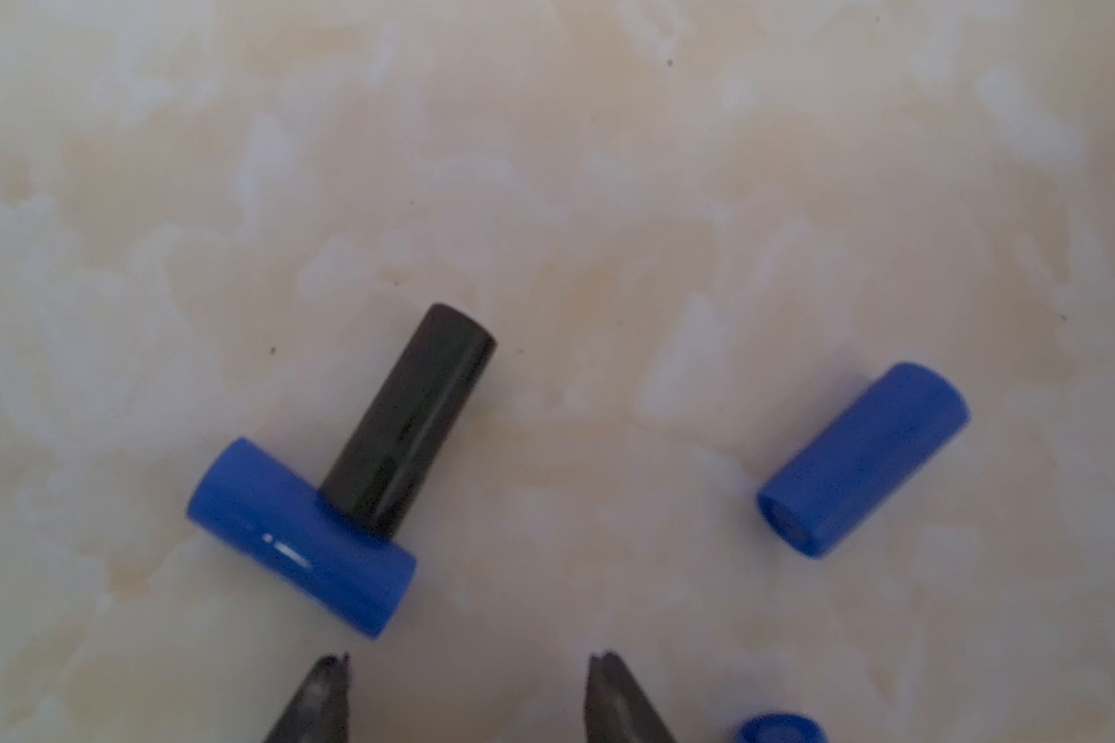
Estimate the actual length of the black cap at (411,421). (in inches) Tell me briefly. Judging from the image, the black cap at (411,421) is about 1.4 inches long.
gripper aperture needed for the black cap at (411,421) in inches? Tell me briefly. The width across the black cap at (411,421) works out to 0.5 inches.
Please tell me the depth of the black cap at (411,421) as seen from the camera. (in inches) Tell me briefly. The range from the camera to the black cap at (411,421) is 3.8 inches.
